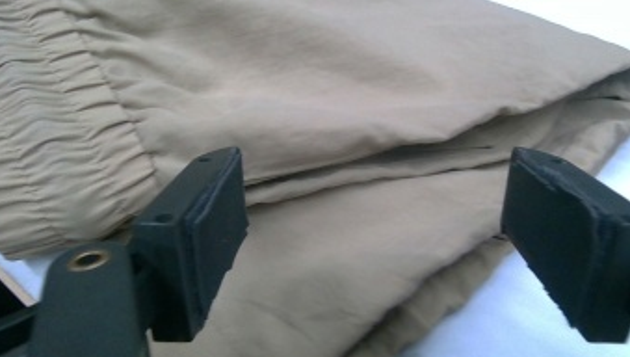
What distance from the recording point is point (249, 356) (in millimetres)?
115

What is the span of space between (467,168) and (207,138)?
0.108 meters

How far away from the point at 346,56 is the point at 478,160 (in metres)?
0.076

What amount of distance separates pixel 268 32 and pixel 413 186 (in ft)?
0.323

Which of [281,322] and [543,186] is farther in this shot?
[281,322]

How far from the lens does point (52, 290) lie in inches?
2.42

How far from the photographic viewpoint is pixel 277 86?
0.590ft

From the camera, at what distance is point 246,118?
6.18 inches

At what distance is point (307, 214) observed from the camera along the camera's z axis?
0.512ft

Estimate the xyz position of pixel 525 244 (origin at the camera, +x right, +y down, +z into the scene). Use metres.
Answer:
(0.046, 0.014, 0.086)

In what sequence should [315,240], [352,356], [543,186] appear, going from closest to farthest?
[543,186]
[352,356]
[315,240]

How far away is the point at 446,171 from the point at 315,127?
6.1 cm

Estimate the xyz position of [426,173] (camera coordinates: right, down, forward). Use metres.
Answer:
(0.047, -0.002, 0.167)

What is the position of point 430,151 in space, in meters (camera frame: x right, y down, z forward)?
(0.050, -0.012, 0.170)

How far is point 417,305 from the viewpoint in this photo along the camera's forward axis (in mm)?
131

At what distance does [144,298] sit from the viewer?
0.068 m

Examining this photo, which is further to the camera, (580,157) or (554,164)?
(580,157)

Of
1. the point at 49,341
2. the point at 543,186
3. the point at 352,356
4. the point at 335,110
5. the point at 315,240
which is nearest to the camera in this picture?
the point at 49,341

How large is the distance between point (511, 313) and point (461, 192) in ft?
0.159

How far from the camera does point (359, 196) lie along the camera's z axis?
0.162m

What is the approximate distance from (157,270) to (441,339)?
0.297 ft

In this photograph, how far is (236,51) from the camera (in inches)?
7.39

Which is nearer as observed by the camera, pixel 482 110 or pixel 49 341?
pixel 49 341
